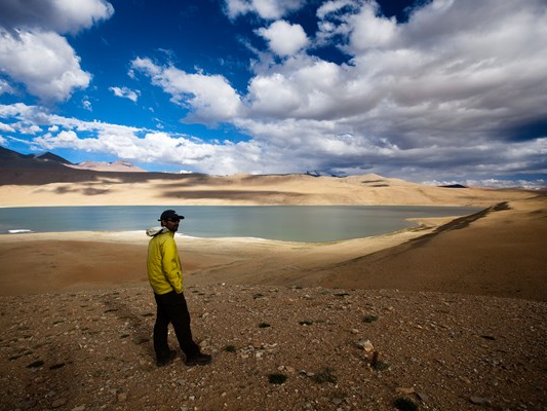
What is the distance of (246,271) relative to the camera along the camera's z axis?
1836 centimetres

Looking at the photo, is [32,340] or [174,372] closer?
[174,372]

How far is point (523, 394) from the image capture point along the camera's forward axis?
13.6 feet

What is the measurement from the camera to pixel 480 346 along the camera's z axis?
17.8 feet

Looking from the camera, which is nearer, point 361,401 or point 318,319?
point 361,401

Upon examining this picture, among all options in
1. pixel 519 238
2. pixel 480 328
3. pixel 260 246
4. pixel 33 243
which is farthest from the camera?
pixel 260 246

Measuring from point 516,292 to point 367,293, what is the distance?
4082 mm

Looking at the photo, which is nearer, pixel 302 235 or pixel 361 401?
pixel 361 401

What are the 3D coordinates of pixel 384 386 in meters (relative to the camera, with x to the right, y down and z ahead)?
(1.60, 2.62, 4.43)

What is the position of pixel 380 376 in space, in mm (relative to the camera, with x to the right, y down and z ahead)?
(1627, 2612, 4676)

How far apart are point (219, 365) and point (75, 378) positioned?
2.42 m

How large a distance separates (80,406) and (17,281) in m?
15.3

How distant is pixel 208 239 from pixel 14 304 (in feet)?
92.5

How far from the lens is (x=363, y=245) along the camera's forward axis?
93.6ft

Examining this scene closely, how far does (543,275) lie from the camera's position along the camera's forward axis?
9640 millimetres

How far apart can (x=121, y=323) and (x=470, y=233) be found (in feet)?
57.5

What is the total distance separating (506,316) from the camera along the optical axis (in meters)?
6.65

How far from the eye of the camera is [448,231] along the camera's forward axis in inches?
751

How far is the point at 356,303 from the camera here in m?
8.12

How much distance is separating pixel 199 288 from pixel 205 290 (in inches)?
20.7

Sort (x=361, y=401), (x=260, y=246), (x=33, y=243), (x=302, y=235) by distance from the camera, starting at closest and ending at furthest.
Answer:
1. (x=361, y=401)
2. (x=33, y=243)
3. (x=260, y=246)
4. (x=302, y=235)

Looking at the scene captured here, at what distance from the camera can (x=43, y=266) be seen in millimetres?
18177

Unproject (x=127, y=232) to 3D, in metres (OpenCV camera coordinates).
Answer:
(-21.60, 4.10, 45.33)
